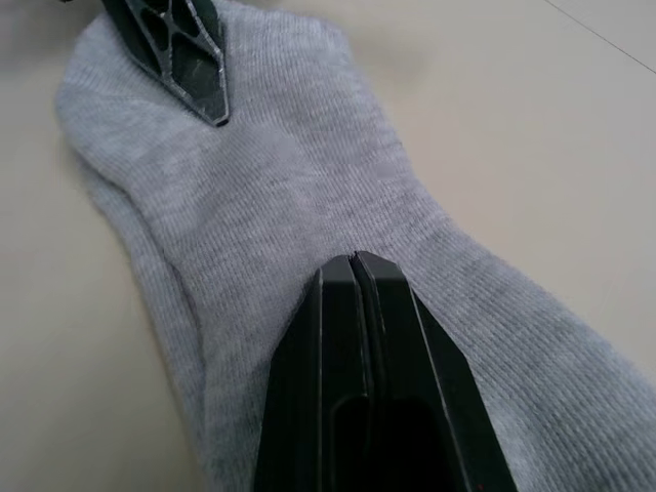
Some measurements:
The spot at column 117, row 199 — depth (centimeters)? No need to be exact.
Maybe 11 cm.
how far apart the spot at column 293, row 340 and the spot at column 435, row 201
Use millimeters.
Around 65 mm, point to point.
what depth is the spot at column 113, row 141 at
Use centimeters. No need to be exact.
Estimated at 11 cm.
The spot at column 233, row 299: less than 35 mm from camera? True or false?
False.
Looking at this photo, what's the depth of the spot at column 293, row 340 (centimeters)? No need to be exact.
About 7 cm.
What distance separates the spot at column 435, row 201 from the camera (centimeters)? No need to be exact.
I'd estimate 11 cm.
